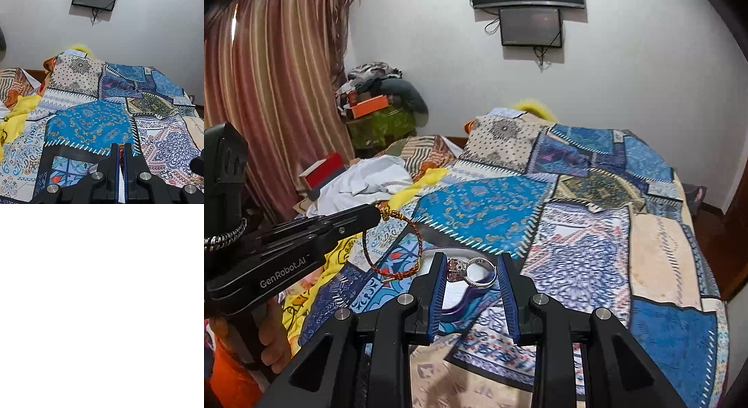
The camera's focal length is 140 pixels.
Prompt: Looking at this photo, what's the depth of the patchwork quilt near (93, 122), in meters?
Response: about 0.369 meters

Prompt: Seen from the camera, which is farther off, the spot at (43, 151) or the spot at (24, 97)?
Response: the spot at (24, 97)

Prompt: Is the spot at (61, 59) nearer the camera than the spot at (56, 53), or is it the reverse?
Response: the spot at (61, 59)

Prompt: which of the spot at (155, 111) and the spot at (180, 16) does the camera see from farther away
Response: the spot at (180, 16)

Prompt: Could you estimate how far the spot at (129, 43) is from the camera, in meters?
Response: about 1.443 meters

